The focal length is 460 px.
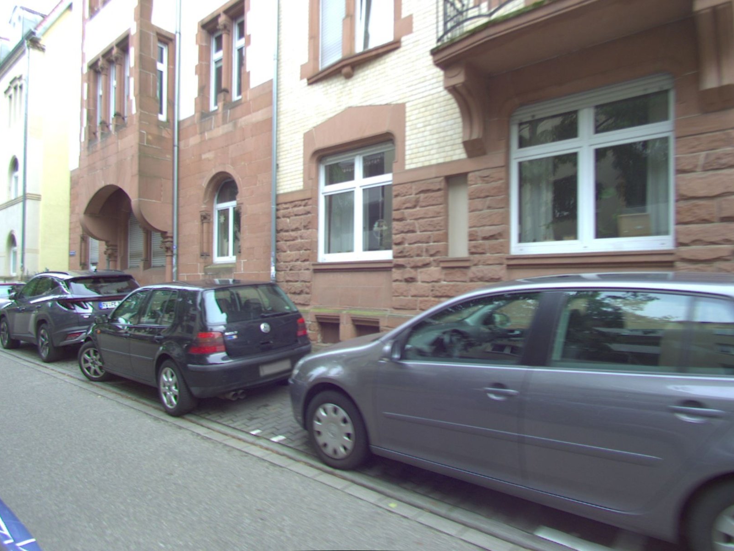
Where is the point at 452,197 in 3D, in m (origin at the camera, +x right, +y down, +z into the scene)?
(1.29, -1.16, 6.98)

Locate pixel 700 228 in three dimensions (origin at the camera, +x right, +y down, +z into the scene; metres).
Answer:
(3.48, -0.48, 4.89)

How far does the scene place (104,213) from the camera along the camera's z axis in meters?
13.8

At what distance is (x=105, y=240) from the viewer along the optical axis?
14.1 metres

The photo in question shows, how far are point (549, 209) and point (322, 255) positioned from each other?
4108 millimetres

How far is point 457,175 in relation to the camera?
6.90m

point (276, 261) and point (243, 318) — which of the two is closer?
point (243, 318)

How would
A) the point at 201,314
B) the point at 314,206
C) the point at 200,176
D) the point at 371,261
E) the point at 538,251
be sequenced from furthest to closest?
the point at 200,176 > the point at 314,206 > the point at 371,261 > the point at 538,251 > the point at 201,314

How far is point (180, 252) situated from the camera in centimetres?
1168

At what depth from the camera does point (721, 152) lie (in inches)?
190

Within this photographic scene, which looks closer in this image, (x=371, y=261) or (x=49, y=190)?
(x=371, y=261)

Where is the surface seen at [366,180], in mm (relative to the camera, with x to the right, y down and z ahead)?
(-4, -1642, 8112)

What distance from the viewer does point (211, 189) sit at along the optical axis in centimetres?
1106

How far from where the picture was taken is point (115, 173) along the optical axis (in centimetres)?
1191

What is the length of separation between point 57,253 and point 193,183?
567 inches

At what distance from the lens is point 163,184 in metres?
11.6

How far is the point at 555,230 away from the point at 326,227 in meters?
4.15

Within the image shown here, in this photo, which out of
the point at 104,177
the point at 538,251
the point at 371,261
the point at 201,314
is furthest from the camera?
the point at 104,177

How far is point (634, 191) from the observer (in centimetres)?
1019

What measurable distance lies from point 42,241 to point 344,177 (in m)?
18.7

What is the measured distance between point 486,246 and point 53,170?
22.6 m

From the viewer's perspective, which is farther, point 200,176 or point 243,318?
point 200,176

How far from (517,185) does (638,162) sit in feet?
18.1
